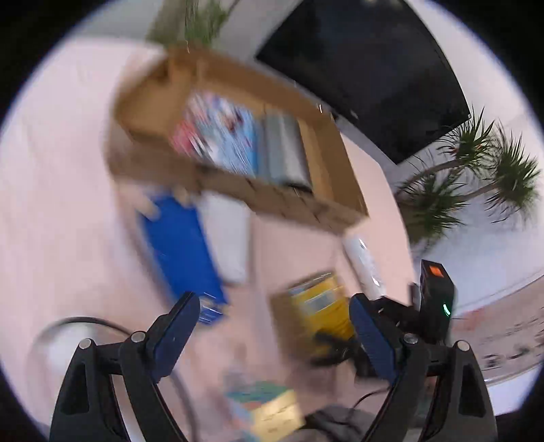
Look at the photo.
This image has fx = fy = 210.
From the look of it, the spot at (214, 287) is 18.5 cm from the camera.
The Euclidean distance from the spot at (351, 122) to the spot at (165, 236) measures 107.3 cm.
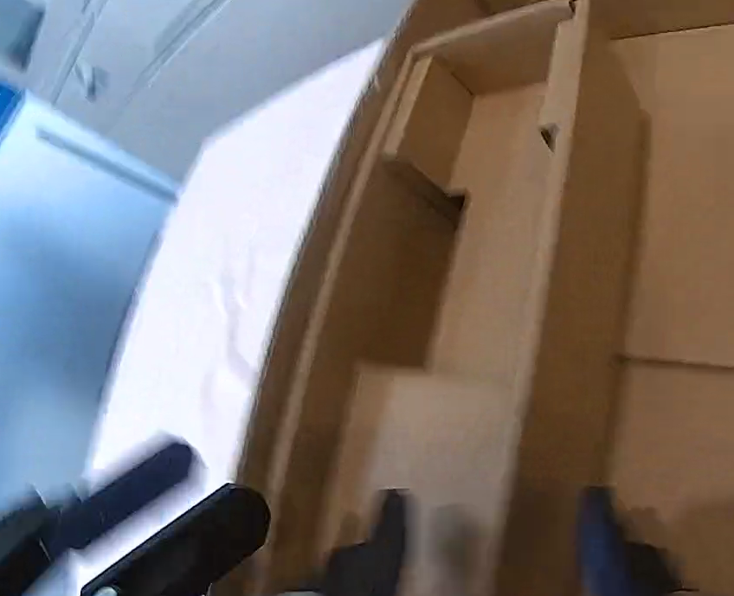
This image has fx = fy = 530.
From the look of it, the spot at (399, 159) is 19.4 cm from the camera.
The Euclidean distance from the spot at (666, 266) to the spot at (386, 259) measures 10.0 cm.
